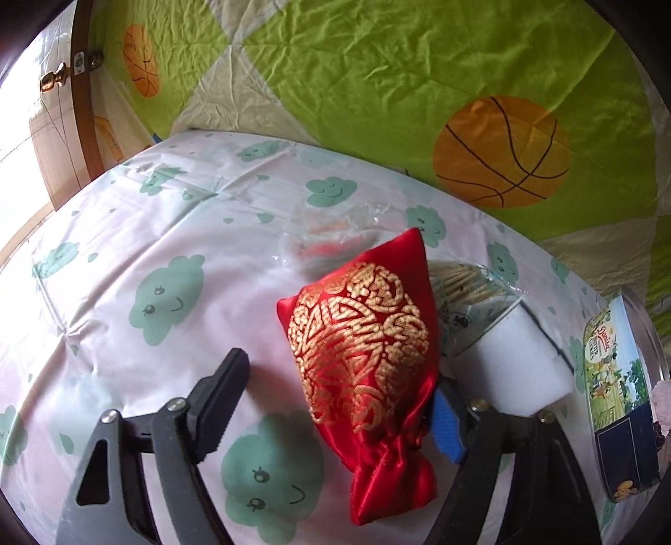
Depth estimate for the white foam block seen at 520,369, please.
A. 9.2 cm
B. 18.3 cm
A. 9.2 cm
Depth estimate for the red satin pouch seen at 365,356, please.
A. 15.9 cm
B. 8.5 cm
B. 8.5 cm
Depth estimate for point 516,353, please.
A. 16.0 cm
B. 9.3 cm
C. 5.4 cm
B. 9.3 cm
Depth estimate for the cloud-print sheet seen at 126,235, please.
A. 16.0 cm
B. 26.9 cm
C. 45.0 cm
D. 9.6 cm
A. 16.0 cm
